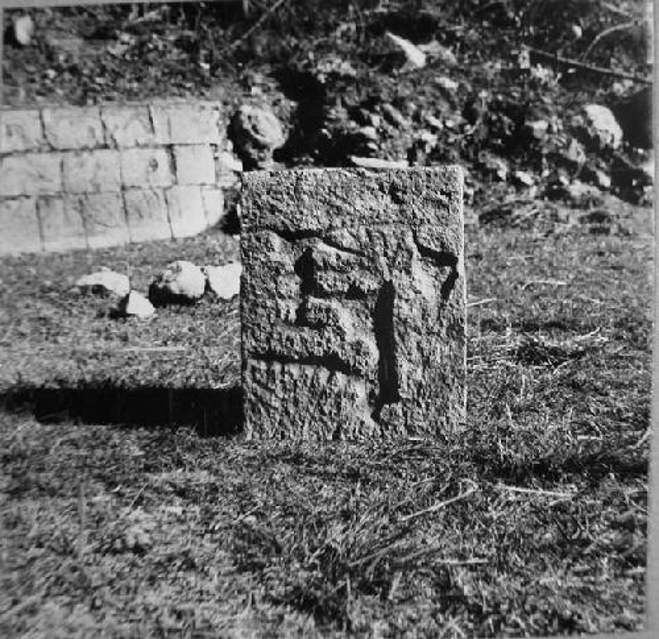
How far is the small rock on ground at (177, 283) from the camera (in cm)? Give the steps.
Edge pixels: (148, 287), (207, 286)
Physical span ≈ 29.8 cm
Apparent span = √((207 - 148)² + (287 - 286)²) = 59 px
Focal length ≈ 700 px
Depth = focal length · physical span / apparent span = 700 · 29.8 / 59 = 353.6 cm
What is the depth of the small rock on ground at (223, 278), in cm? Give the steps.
Edge pixels: (226, 263), (226, 300)
Physical span ≈ 18.9 cm
Apparent span = 300 - 263 = 37 px
Depth = focal length · physical span / apparent span = 700 · 18.9 / 37 = 357.6 cm
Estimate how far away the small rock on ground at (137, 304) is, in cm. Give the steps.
Edge pixels: (119, 307), (155, 308)
Physical span ≈ 17.6 cm
Apparent span = √((155 - 119)² + (308 - 307)²) = 36 px
Depth = focal length · physical span / apparent span = 700 · 17.6 / 36 = 342.2 cm
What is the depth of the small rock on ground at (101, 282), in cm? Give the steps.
Edge pixels: (78, 278), (130, 291)
Physical span ≈ 28.2 cm
Apparent span = √((130 - 78)² + (291 - 278)²) = 54 px
Depth = focal length · physical span / apparent span = 700 · 28.2 / 54 = 365.6 cm
